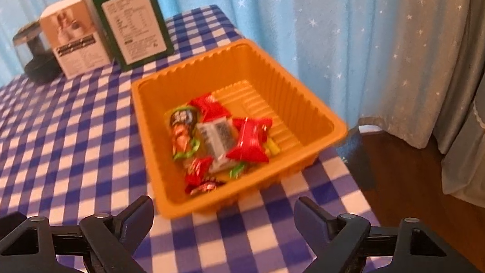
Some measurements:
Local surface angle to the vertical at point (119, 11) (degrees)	1
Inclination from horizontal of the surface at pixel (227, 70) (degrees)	73
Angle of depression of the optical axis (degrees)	46
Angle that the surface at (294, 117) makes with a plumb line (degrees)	15
